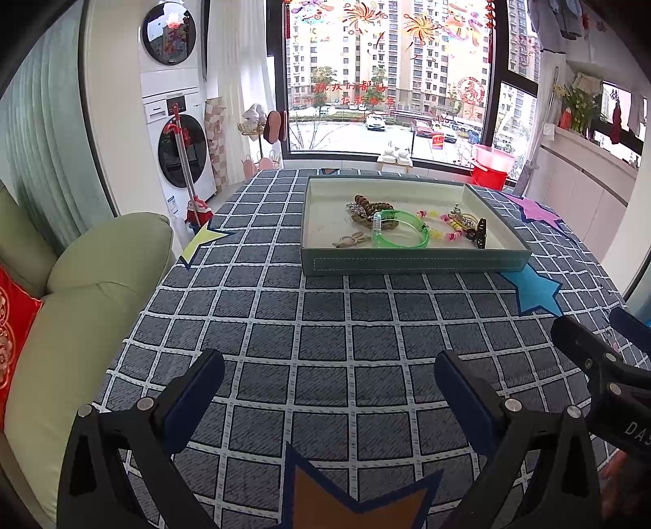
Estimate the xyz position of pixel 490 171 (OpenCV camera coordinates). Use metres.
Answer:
(1.219, -0.806, 1.476)

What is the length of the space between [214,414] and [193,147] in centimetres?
173.1

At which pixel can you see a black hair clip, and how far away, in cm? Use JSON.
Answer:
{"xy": [480, 237], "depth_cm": 28.7}

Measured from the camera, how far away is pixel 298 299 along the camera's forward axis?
0.763 feet

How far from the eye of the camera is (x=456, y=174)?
181.6 centimetres

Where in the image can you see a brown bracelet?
(368, 206)

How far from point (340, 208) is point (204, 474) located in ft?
1.159

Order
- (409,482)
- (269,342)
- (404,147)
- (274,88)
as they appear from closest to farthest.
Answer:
(409,482) → (269,342) → (274,88) → (404,147)

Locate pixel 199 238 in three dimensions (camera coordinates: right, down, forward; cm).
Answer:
(-18.0, -5.6, 31.6)

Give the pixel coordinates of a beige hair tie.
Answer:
[349,241]

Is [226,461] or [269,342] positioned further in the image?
[269,342]

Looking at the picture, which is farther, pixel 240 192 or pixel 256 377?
pixel 240 192

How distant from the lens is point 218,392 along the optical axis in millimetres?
161

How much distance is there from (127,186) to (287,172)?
676mm

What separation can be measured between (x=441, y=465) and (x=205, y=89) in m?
2.102

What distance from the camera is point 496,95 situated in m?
1.274

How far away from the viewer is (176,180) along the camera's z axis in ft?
4.059

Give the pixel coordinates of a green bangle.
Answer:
[401,235]

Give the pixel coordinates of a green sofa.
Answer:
[81, 293]

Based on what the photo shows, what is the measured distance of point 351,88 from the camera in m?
1.558

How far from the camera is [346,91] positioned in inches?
62.38

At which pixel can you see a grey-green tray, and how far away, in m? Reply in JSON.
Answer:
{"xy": [415, 263], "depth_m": 0.246}

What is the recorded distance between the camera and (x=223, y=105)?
1.373 meters
